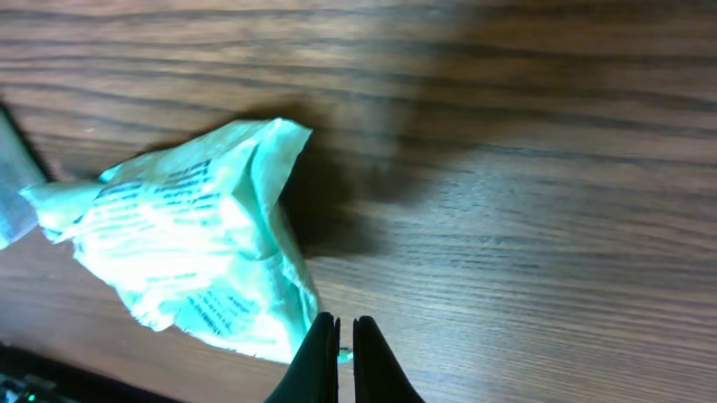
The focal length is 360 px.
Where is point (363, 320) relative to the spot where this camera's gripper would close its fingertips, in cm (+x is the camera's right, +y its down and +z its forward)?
(0.2, -0.5, -0.7)

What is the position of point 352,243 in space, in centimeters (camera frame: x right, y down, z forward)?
(-0.1, 1.5, 12.1)

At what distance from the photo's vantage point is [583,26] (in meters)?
0.064

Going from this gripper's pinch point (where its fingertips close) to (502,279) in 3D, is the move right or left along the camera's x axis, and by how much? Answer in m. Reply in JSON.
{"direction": "right", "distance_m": 0.045}

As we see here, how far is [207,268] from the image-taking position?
0.099 m

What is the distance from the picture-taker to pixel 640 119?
70 millimetres

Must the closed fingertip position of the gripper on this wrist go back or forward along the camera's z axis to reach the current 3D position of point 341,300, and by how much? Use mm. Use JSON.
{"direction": "forward", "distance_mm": 51}

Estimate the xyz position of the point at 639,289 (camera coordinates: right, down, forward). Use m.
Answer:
(0.077, 0.024, 0.098)

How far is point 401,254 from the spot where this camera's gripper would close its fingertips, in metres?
0.032

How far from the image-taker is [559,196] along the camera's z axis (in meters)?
0.087

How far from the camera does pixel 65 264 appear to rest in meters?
0.211

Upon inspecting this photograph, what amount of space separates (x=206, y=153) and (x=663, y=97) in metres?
0.099

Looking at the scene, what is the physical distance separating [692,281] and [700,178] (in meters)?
0.034

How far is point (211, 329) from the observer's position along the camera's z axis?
0.110 meters

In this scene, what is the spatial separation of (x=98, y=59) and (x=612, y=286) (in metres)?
0.157

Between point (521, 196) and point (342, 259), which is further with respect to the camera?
point (342, 259)

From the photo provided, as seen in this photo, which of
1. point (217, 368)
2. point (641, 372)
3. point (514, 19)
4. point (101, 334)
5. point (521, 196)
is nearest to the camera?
point (514, 19)

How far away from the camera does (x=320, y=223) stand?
0.390 ft

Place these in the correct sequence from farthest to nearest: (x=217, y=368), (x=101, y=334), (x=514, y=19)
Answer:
(x=101, y=334)
(x=217, y=368)
(x=514, y=19)

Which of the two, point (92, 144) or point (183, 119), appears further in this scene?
point (92, 144)

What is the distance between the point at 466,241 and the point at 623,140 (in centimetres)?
4.6

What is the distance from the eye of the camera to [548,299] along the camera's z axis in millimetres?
111

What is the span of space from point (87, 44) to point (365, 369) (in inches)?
4.34

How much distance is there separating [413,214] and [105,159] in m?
0.112

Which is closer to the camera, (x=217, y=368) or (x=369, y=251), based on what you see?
(x=369, y=251)

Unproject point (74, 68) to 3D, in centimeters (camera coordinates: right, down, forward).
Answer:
(-8.3, -3.9, 10.6)

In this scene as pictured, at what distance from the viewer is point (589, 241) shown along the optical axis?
0.093 metres
